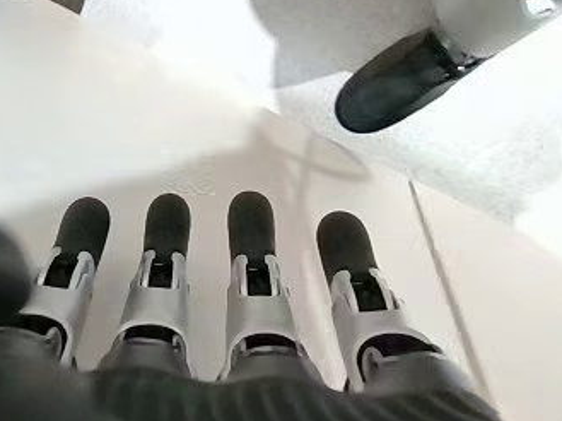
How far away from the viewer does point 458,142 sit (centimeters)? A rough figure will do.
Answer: 57 cm
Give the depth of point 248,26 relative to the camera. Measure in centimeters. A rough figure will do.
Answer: 57 cm
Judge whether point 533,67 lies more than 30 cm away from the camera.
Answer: yes
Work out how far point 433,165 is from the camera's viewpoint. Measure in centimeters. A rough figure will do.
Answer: 58 cm
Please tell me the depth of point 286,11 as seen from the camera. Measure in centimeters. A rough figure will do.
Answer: 56 cm
